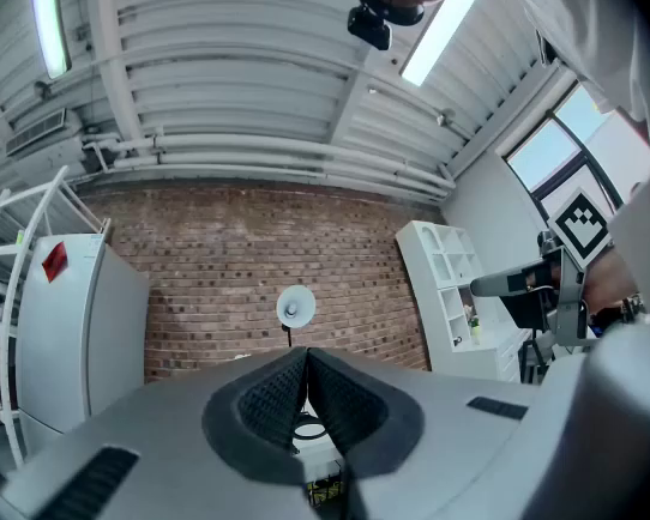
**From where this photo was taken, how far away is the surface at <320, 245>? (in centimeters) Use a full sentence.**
In camera coordinates, the surface at <320, 245> has a depth of 150.7cm.

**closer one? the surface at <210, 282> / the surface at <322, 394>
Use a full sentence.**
Between the surface at <322, 394> and the surface at <210, 282>, the nearer to the camera turns out to be the surface at <322, 394>.

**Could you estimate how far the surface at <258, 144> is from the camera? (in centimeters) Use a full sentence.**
The range from the camera to the surface at <258, 144> is 121.2cm.

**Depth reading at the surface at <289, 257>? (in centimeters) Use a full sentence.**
The estimated depth of the surface at <289, 257> from the camera is 136.1cm.

